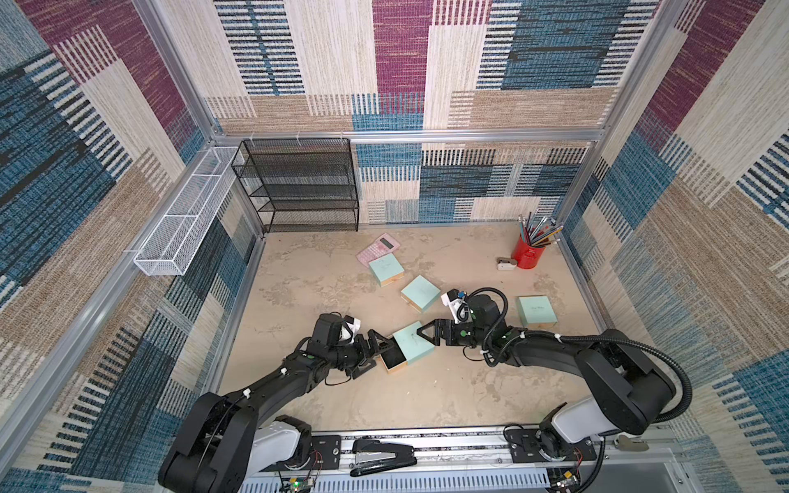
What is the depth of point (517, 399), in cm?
82.9
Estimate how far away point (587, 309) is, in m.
0.998
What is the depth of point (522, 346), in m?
0.631
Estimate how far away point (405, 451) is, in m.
0.729
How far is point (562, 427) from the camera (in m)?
0.631
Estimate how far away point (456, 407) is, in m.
0.815
